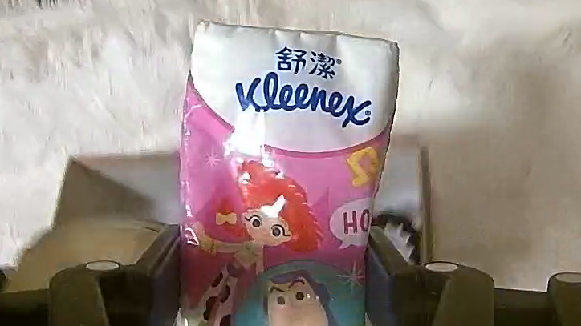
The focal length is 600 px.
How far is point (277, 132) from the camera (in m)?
0.113
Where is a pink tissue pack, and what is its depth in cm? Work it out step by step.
Position in the image: (286, 122)
Edge pixels: (183, 211), (368, 227)
Apparent size = sqrt((368 - 183)**2 + (227 - 211)**2) = 186 px
Real size ~ 3.7 cm
Distance from the camera = focal length * real size / apparent size = 600 * 3.7 / 186 = 11.9 cm
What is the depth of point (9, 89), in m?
0.379
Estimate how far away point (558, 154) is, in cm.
29.4
